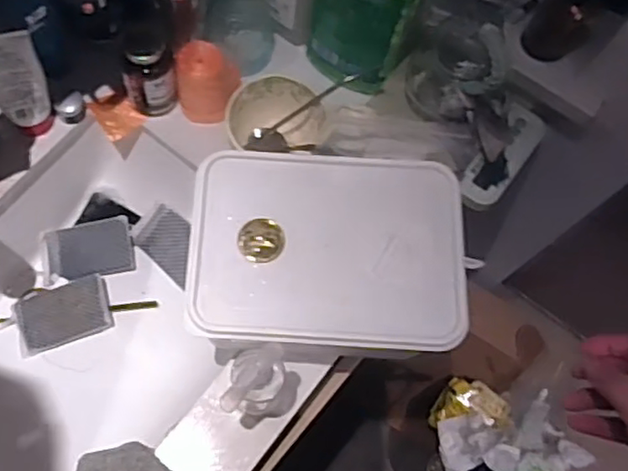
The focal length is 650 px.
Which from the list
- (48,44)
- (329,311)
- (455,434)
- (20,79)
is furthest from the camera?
(455,434)

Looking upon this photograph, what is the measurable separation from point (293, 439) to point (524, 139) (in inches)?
17.48

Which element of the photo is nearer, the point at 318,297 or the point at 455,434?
the point at 318,297

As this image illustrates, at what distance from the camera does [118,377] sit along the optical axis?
78.5 centimetres

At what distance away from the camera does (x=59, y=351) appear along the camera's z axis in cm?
80.0

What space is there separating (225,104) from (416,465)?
3.069 ft

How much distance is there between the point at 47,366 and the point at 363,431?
785 mm

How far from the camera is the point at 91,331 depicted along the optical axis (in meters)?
0.786

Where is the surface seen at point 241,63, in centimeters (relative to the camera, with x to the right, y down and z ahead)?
(-8.9, -20.7, 76.9)

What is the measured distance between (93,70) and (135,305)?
0.305 metres

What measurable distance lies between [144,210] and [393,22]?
1.313 ft

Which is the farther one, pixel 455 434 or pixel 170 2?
pixel 455 434

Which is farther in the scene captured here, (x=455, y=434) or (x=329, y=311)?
(x=455, y=434)

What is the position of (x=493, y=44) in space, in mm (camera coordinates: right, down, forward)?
(173, -187, 651)

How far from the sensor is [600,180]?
86.8cm

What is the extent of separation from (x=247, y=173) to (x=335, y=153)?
92 millimetres

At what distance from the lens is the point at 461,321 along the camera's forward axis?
1.948 feet

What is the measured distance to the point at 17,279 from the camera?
0.835 m

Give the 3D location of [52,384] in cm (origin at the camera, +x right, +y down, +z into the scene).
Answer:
(-33.0, 18.8, 78.3)

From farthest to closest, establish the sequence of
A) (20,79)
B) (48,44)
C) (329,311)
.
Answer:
(48,44) → (20,79) → (329,311)

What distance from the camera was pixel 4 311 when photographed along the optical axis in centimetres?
81.0

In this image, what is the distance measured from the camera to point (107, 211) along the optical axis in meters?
0.845

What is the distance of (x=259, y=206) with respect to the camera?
24.33 inches
